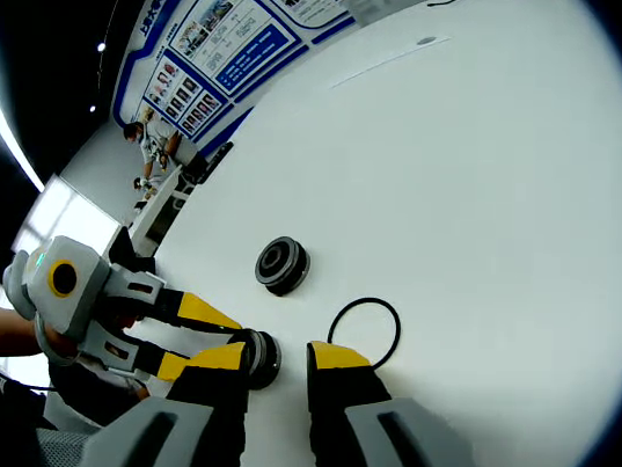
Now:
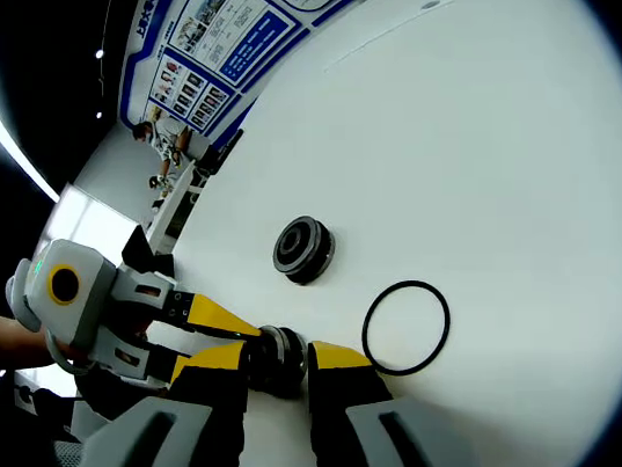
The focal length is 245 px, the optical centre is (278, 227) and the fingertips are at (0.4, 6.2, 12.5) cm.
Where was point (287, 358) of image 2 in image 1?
[265, 358]
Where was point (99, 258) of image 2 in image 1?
[95, 256]
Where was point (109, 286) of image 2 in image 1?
[102, 283]
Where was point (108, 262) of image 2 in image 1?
[102, 260]
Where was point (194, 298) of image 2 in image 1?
[183, 296]
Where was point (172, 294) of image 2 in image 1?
[162, 292]
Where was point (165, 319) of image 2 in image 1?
[154, 315]
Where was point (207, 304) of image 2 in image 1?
[196, 301]
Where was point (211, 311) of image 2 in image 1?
[199, 307]
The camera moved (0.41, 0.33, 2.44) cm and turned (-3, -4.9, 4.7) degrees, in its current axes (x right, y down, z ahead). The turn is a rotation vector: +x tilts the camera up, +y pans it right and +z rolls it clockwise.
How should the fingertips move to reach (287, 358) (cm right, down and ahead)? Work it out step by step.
Same point in image 1: (265, 358)
Lens distortion: large, but it has little effect on this depth
Without the rotation = (265, 358) rotated by (3, 4.9, -4.7) degrees = (296, 342)
Parallax in y = 342 - 358 = -16 px
Pixels from centre = 342 - 227 = 115 px
Depth = (focal length * move down - pixels from centre * move ahead) / parallax = (245 * 0.33 - 115 * 2.44) / (-16) = (80.85 - 280.6) / (-16) = -199.75 / (-16) = 12.5 cm
Right of the camera: about 0.5 cm
Down from the camera: about 7.4 cm
From the fingertips = (right, down, depth) - fingertips = (0.5, 7.4, 12.5) - (0.4, 6.2, 12.5) = (0.1, 1.2, 0.0) cm
Between the fingers? maybe
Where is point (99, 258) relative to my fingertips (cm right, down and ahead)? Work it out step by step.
Same point in image 1: (95, 256)
Lens distortion: large, but it has little effect on this depth
Without the rotation = (95, 256) rotated by (3, 4.9, -4.7) degrees = (129, 255)
Parallax in x = 129 - 99 = 30 px
Pixels from centre = 129 - 278 = -149 px
Depth = (focal length * move right - pixels from centre * move ahead) / parallax = (245 * 0.41 - (-149) * 2.44) / 30 = (100.45 - (-363.56)) / 30 = 464.01 / 30 = 15.5 cm
Right of the camera: about -14.2 cm
Down from the camera: about 2.5 cm
From the fingertips = (right, down, depth) - fingertips = (-14.2, 2.5, 15.5) - (0.4, 6.2, 12.5) = (-14.6, -3.7, 3.0) cm
Between the fingers? no
